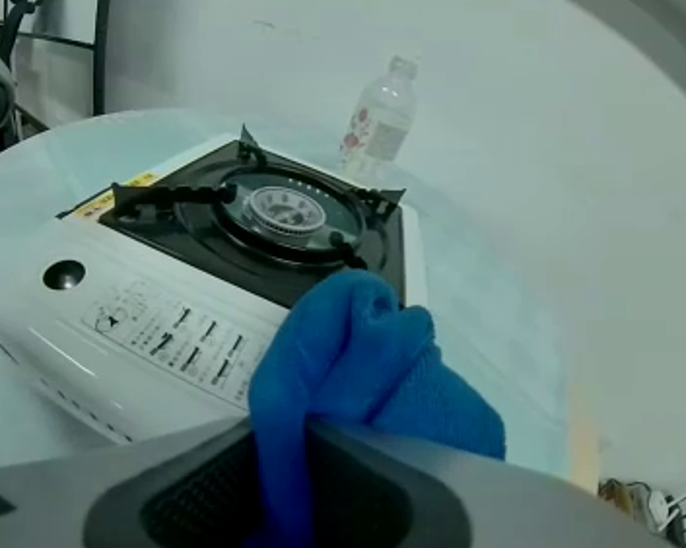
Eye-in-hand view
As far as I can tell, the blue cloth near (x=354, y=356) is 113 millimeters from the camera.
The blue cloth near (x=354, y=356) lies at a distance from pixel (x=379, y=84) of about 391 millimeters.
Between pixel (x=109, y=74) and pixel (x=529, y=445), the more distant from the lens is pixel (x=109, y=74).
